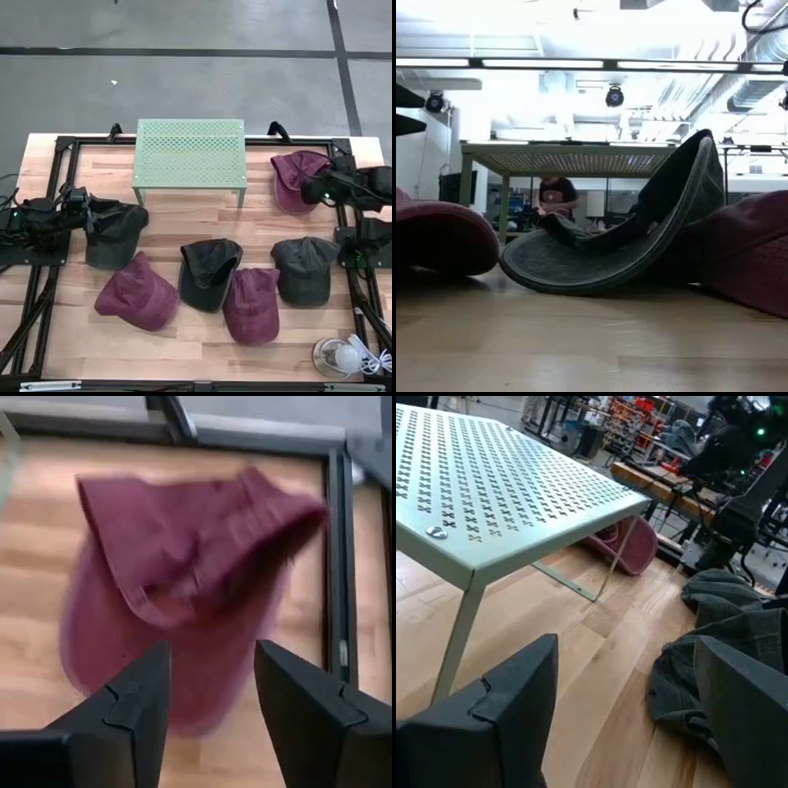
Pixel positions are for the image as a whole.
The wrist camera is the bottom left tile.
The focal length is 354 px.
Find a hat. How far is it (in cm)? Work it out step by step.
Pixel: (183, 582)
Endpoints: (84, 542), (270, 628)
Apparent size = √((270 − 84)² + (628 − 542)²) = 205 px
Physical size ≈ 15.8 cm
Distance from the camera = focal length × physical size / apparent size = 354 × 15.8 / 205 = 27.3 cm
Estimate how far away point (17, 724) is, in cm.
27.2
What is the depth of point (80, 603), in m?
0.27
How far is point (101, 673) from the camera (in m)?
0.27
